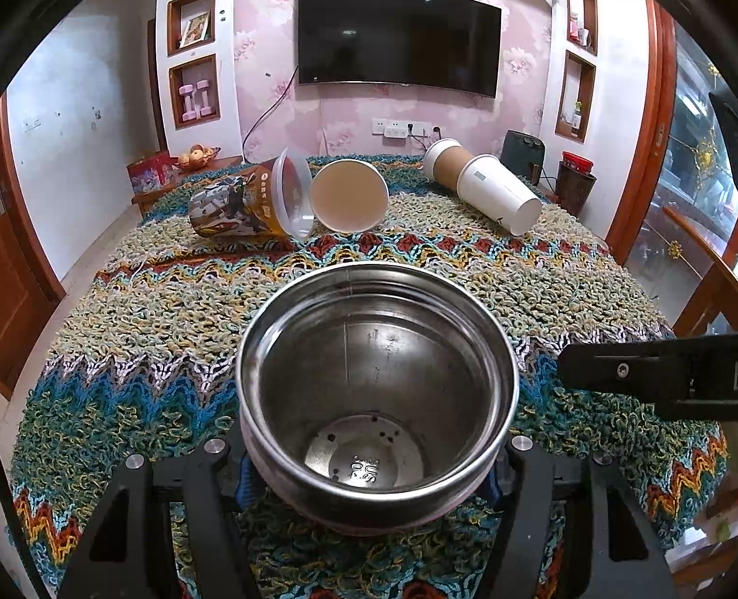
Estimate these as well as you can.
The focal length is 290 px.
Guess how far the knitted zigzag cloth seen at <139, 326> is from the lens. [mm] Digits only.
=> 181
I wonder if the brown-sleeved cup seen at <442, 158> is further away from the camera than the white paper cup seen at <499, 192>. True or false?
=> true
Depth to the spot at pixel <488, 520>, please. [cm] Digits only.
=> 9.9
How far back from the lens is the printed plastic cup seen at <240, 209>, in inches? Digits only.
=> 8.9
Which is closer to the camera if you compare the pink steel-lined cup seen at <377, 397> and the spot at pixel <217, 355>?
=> pink steel-lined cup seen at <377, 397>
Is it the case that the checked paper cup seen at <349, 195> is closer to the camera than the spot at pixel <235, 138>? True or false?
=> true
